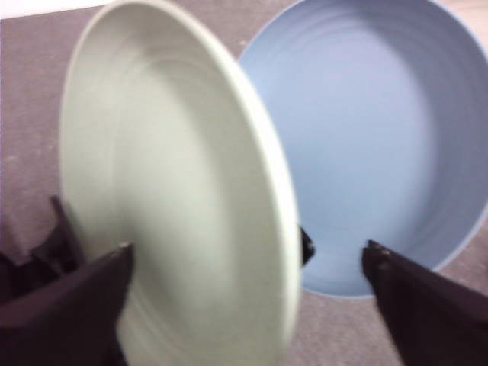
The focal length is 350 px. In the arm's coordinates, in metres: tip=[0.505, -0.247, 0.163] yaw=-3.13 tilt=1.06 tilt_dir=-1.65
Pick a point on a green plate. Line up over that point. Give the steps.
Green plate: at (176, 198)
Spot straight below the gripper: (244, 268)
Error right in the image ≈ -0.034 m
Error up in the image ≈ 0.052 m
Image right, in the arm's axes = (cos(yaw), sin(yaw)) = (cos(-3.13), sin(-3.13)) = (-1.000, -0.012)
Image up, in the arm's axes = (-sin(yaw), cos(yaw)) = (0.012, -1.000)
Move = error right × image right + error up × image up = -0.034 × (-1.000, -0.012) + 0.052 × (0.012, -1.000) = (0.035, -0.052) m
Target = tip + move = (0.505, -0.247) + (0.035, -0.052) = (0.540, -0.299) m
Distance to move = √(0.035² + (-0.052)²) = 0.063 m
Lined up before moving (within 0.02 m)? 0.063 ≥ 0.02, so no
